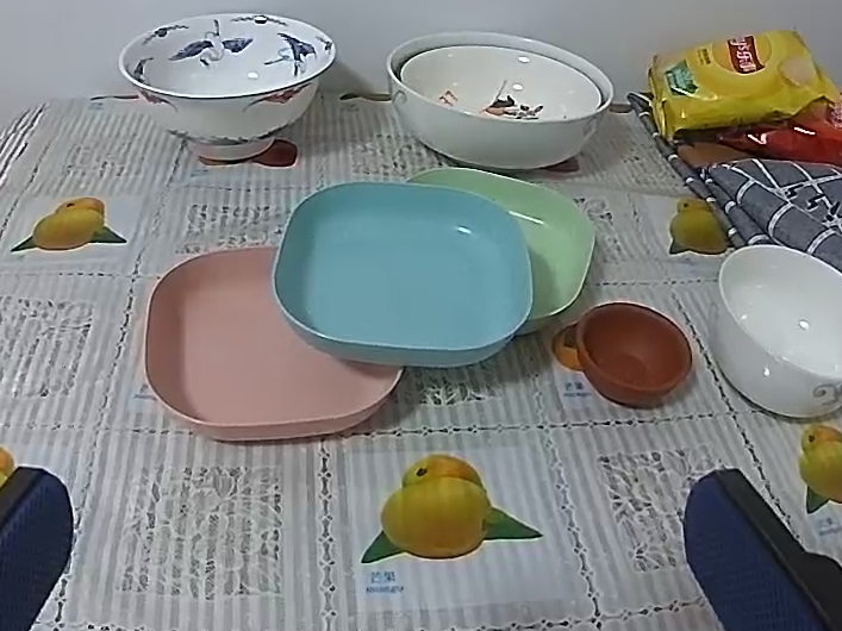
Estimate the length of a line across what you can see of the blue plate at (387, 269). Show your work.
Physical span ≈ 14.2 cm
Edges: (275, 264), (531, 283)
Apparent span = √((531 − 275)² + (283 − 264)²) = 257 px
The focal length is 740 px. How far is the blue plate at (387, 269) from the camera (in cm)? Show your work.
Distance from the camera = focal length × physical span ÷ apparent span = 740 × 14.2 ÷ 257 = 40.9 cm
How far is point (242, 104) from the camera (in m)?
0.522
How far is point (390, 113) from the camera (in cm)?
67.2
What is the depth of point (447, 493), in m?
0.353
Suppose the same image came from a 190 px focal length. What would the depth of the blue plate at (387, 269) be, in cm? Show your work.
Distance from the camera = focal length × physical span ÷ apparent span = 190 × 14.2 ÷ 257 = 10.5 cm
